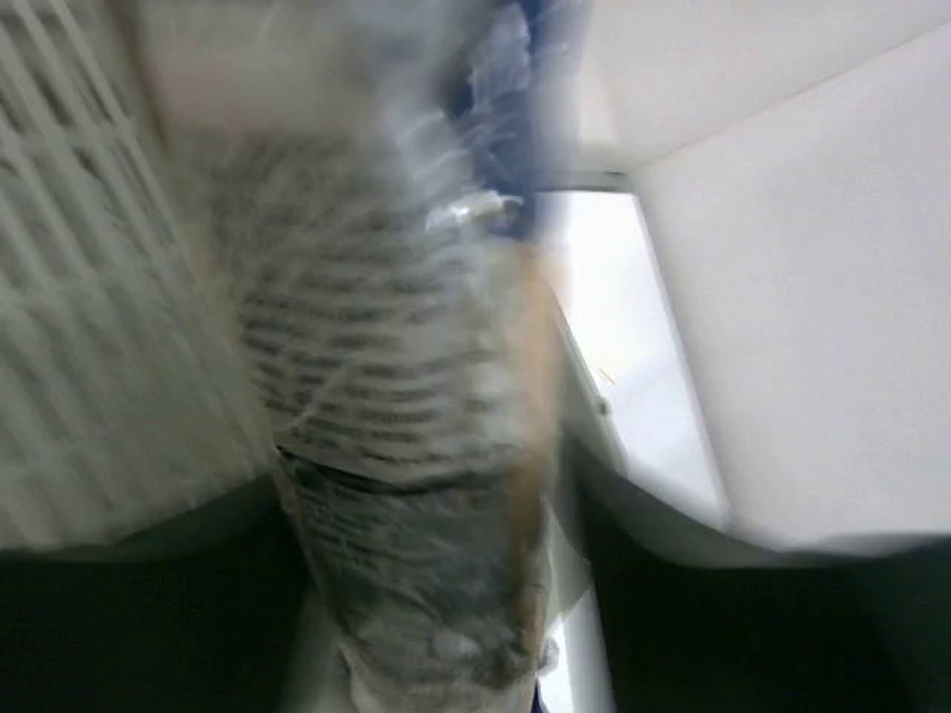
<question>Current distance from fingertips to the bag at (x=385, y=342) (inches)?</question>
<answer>3.1 in</answer>
